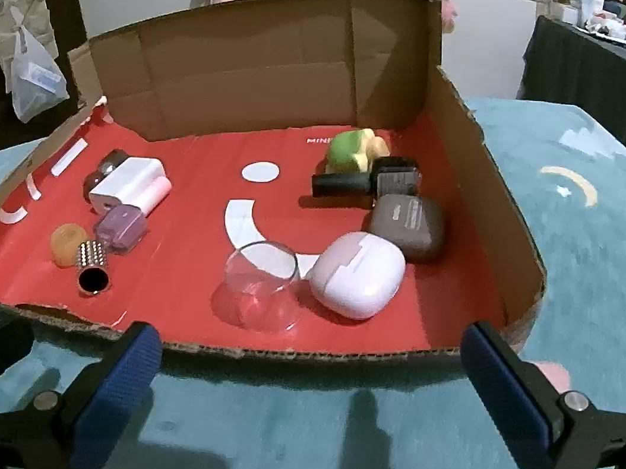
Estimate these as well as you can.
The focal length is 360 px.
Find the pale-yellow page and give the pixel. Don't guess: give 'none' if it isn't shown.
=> none
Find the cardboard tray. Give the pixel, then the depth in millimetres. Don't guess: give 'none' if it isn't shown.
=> x=480, y=189, 187 millimeters
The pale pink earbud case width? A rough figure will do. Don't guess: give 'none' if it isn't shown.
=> 45 millimeters
